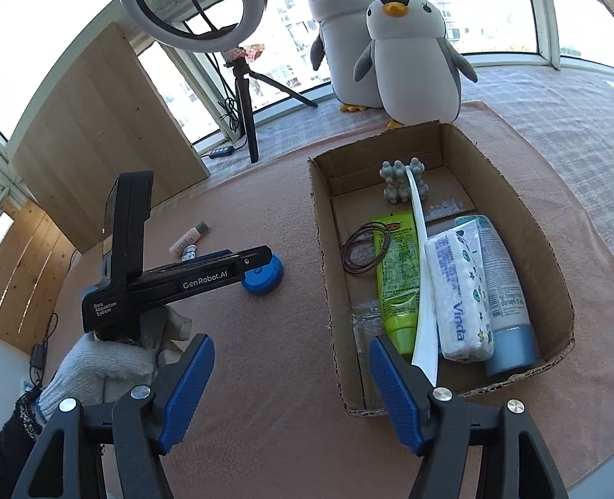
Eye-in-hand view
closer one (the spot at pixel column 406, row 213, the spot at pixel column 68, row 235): the spot at pixel column 406, row 213
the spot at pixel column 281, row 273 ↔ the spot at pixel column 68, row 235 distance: 765 mm
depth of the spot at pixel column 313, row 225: 324 mm
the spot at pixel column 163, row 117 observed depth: 424 mm
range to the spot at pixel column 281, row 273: 294 mm
